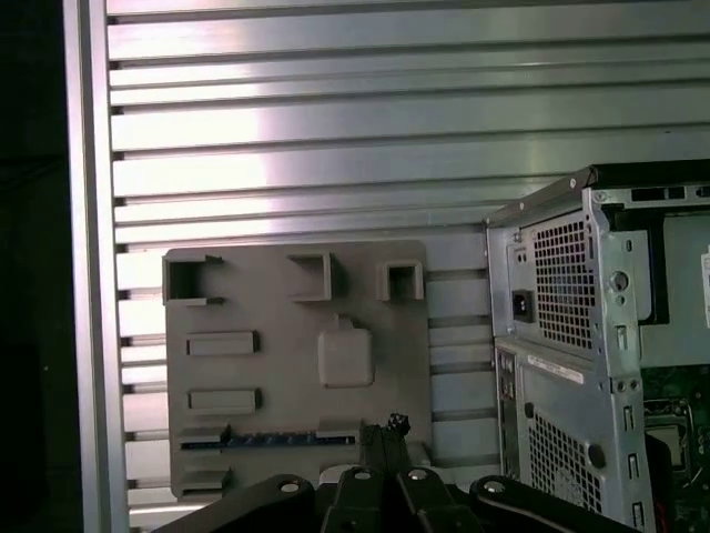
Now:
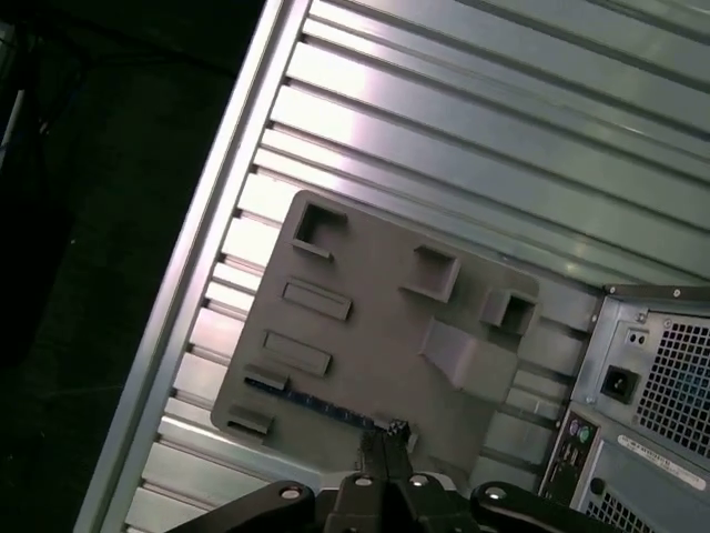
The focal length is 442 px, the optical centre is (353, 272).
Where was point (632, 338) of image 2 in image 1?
[519, 258]
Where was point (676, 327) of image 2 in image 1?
[539, 235]
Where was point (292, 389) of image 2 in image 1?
[233, 435]
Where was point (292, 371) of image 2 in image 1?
[225, 419]
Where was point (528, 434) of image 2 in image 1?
[476, 383]
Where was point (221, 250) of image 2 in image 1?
[120, 335]
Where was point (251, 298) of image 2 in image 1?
[164, 367]
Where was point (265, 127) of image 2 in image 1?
[114, 206]
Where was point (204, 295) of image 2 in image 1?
[122, 383]
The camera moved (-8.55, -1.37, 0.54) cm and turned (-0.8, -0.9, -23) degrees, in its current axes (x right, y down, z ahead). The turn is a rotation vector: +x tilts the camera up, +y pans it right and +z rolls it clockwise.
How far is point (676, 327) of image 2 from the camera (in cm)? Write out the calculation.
Match in image 1: (539, 235)
Lens distortion: small
Without the rotation = (539, 235) rotated by (0.8, 0.9, 23) degrees = (548, 306)
Parallax in x = 548 - 676 = -128 px
Pixels from centre = 548 - 353 = 195 px
Depth = (focal length × move right - pixels from centre × move ahead) / parallax = (442 × (-8.55) - 195 × 0.54) / (-128) = (-3779.1 - 105.3) / (-128) = -3884.4 / (-128) = 30.3 cm
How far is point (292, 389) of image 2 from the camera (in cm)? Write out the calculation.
Match in image 1: (233, 435)
Lens distortion: small
Without the rotation = (233, 435) rotated by (0.8, 0.9, 23) degrees = (188, 370)
Parallax in x = 188 - 292 = -104 px
Pixels from centre = 188 - 353 = -165 px
Depth = (focal length × move right - pixels from centre × move ahead) / parallax = (442 × (-8.55) - (-165) × 0.54) / (-104) = (-3779.1 - (-89.1)) / (-104) = -3690 / (-104) = 35.5 cm
